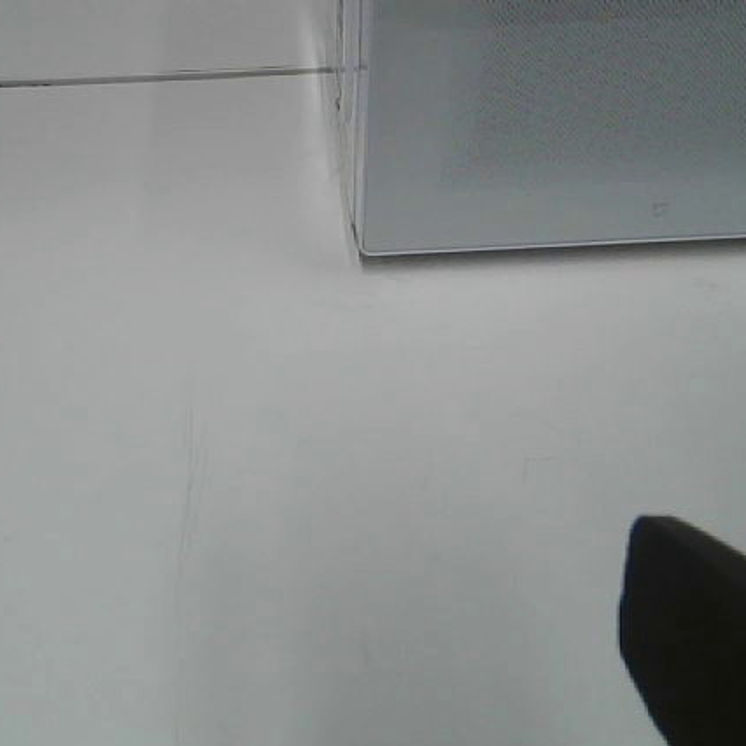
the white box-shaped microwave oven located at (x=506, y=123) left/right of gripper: right
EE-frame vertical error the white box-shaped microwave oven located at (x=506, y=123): 3.7 cm up
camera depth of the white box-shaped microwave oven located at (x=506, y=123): 46.4 cm
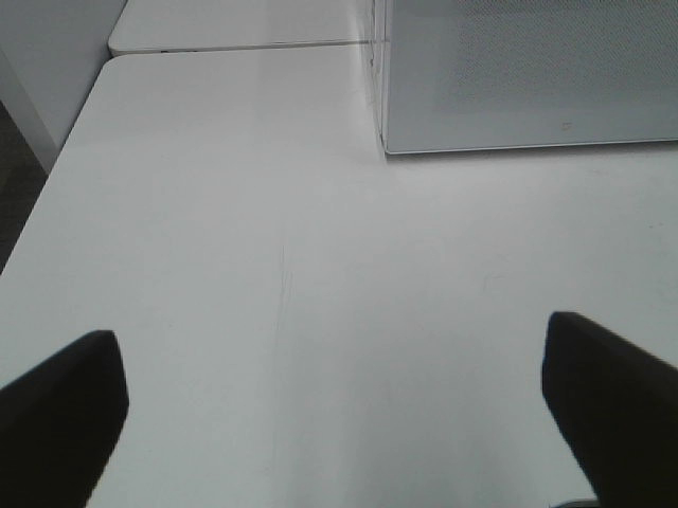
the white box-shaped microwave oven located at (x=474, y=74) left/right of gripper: right
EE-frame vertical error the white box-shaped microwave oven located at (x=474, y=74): 3.7 cm up
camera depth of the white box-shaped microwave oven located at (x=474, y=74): 46.4 cm
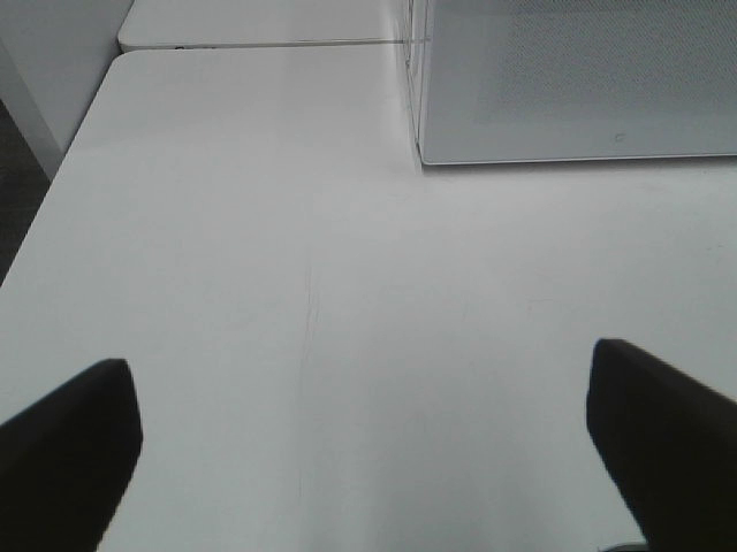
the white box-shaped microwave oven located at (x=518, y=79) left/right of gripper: right
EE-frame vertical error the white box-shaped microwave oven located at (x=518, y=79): 3.8 cm up
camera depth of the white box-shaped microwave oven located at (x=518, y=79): 45.7 cm
